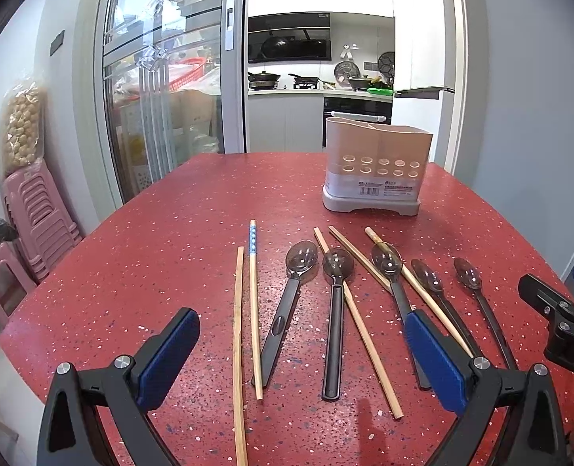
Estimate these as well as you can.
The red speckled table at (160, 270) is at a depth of 25cm.
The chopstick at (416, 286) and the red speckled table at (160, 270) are 27cm apart.
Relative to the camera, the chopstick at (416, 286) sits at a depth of 21cm.
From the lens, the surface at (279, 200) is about 39cm away.
